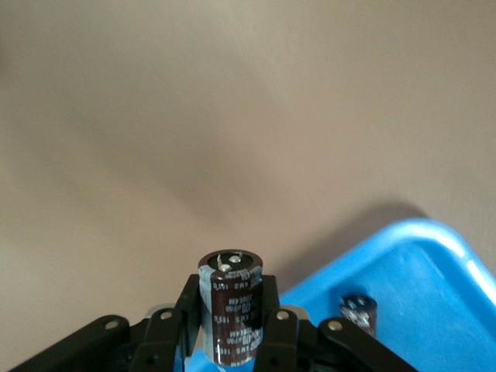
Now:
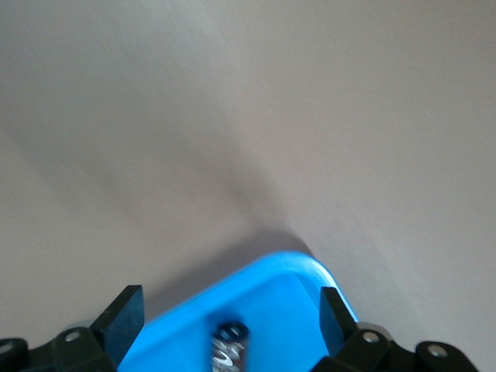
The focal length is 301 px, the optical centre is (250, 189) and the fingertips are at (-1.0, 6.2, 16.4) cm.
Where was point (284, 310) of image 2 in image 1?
[407, 279]
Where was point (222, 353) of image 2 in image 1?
[353, 321]
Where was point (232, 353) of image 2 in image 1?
[362, 321]
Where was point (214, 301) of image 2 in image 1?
[337, 274]
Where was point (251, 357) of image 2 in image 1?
[378, 325]
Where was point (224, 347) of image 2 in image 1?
[353, 316]
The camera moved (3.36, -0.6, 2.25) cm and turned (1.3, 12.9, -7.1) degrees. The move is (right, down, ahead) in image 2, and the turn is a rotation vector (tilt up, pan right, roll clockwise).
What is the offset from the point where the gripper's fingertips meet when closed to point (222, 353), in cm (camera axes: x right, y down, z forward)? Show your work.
Match in image 1: (353, 321)
Lens distortion: small
Corrected for the turn = (353, 321) rotated by (-1.3, -12.9, 7.1) degrees = (266, 331)
Shift in x = 266 - 222 = 44 px
Pixels from centre = 266 - 250 = 16 px
Depth = (focal length * move right - pixels from centre * move ahead) / shift = (301 * 3.36 - 16 * 2.25) / 44 = (1011.36 - 36) / 44 = 975.36 / 44 = 22.2 cm
Right of the camera = (x - centre x) * depth / focal length = (222 - 250) * 22.2 / 301 = -2.1 cm
Down from the camera = (y - centre y) * depth / focal length = (353 - 189) * 22.2 / 301 = 12.1 cm
Offset = (right, down, depth) - fingertips = (-2.1, 12.1, 22.2) - (-1.0, 6.2, 16.4) = (-1.1, 5.9, 5.8) cm
Is that point where the fingertips would close? no
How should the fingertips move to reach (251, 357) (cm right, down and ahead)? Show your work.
Match in image 1: (378, 325)
Lens distortion: small
Corrected for the turn = (378, 325) rotated by (-1.3, -12.9, 7.1) degrees = (288, 335)
Shift in x = 288 - 251 = 37 px
Pixels from centre = 288 - 250 = 38 px
Depth = (focal length * move right - pixels from centre * move ahead) / shift = (301 * 3.36 - 38 * 2.25) / 37 = (1011.36 - 85.5) / 37 = 925.86 / 37 = 25.0 cm
Right of the camera = (x - centre x) * depth / focal length = (251 - 250) * 25.0 / 301 = 0.1 cm
Down from the camera = (y - centre y) * depth / focal length = (357 - 189) * 25.0 / 301 = 14.0 cm
Offset = (right, down, depth) - fingertips = (0.1, 14.0, 25.0) - (-1.0, 6.2, 16.4) = (1.1, 7.8, 8.6) cm
Is that point where the fingertips would close? no
